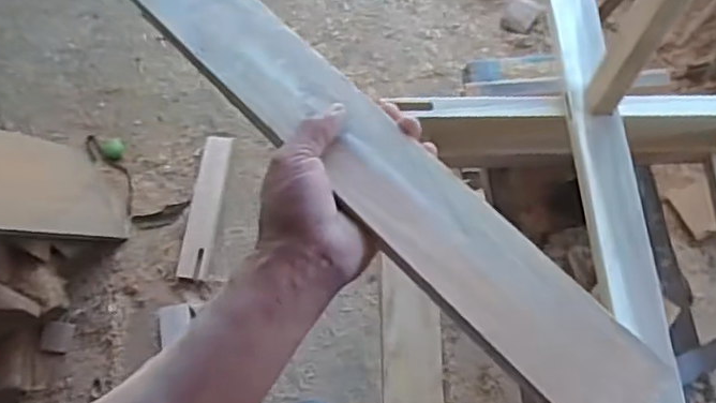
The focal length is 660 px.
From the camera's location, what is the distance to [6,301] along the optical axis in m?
1.348

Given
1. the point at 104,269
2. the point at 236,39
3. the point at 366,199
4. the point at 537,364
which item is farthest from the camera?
the point at 104,269

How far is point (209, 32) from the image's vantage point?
491 millimetres

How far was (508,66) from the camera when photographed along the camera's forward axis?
3.757 feet

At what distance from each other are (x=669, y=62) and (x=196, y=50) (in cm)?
161.3

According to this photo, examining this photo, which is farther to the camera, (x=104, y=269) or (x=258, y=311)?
(x=104, y=269)

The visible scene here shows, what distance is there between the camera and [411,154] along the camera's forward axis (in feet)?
1.452

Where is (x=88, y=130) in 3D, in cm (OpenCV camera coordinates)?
(-69.7, -18.4, 172.2)

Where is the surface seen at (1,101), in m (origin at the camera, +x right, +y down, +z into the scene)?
(-0.944, -0.265, 1.768)

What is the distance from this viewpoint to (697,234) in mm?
1537

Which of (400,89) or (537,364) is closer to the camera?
(537,364)

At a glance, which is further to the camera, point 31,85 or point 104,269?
point 31,85

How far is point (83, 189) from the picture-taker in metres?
1.529

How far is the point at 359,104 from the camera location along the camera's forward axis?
1.504ft

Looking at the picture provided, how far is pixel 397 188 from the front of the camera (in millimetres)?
430

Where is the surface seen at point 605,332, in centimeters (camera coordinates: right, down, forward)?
(14.5, 7.7, 38.3)

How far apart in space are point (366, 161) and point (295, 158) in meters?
0.055

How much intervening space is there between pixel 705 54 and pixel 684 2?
1194mm

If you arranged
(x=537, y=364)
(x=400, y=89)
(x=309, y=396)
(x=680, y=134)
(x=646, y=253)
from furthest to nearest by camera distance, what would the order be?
(x=400, y=89) > (x=309, y=396) > (x=680, y=134) > (x=646, y=253) > (x=537, y=364)

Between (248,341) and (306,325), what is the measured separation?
1.44 inches

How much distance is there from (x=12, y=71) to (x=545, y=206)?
146.4 cm

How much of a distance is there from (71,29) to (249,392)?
169.4 centimetres

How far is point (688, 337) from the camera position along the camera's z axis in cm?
96.3
